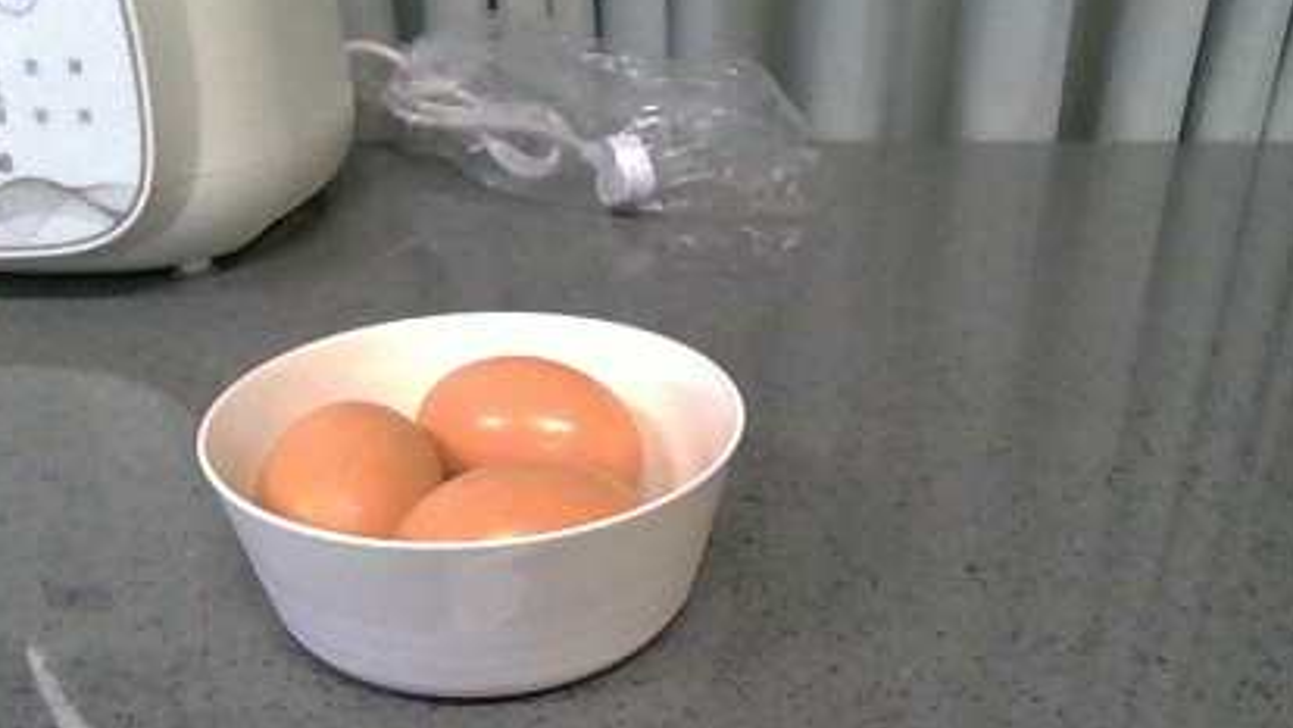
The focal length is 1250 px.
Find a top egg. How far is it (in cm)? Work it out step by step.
Position in the image: (510, 407)
Edges: (420, 410), (635, 425)
Span in the image = sqrt((635 - 420)^2 + (425 - 410)^2) = 216 px
True span ≈ 5.2 cm
Distance = focal length * true span / span in the image = 1250 * 5.2 / 216 = 30.1 cm
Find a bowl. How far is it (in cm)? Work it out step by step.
Position in the image: (526, 610)
Edges: (223, 504), (716, 504)
Span in the image = 716 - 223 = 493 px
True span ≈ 9.6 cm
Distance = focal length * true span / span in the image = 1250 * 9.6 / 493 = 24.3 cm
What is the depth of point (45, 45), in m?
0.413
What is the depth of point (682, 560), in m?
0.259
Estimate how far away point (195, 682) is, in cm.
26.7
